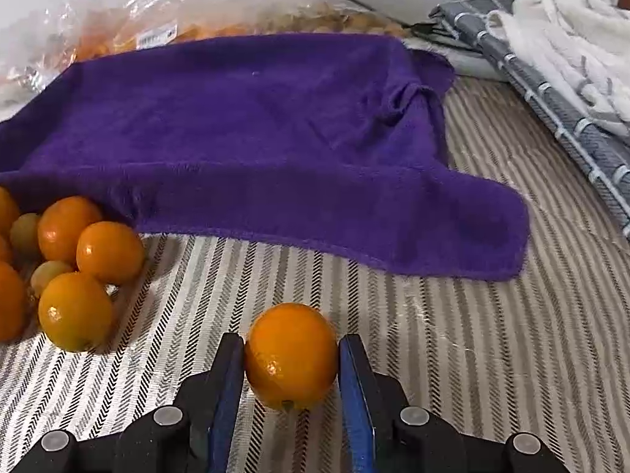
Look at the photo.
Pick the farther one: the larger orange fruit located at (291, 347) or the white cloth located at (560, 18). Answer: the white cloth
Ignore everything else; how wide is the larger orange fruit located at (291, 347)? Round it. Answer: about 3 centimetres
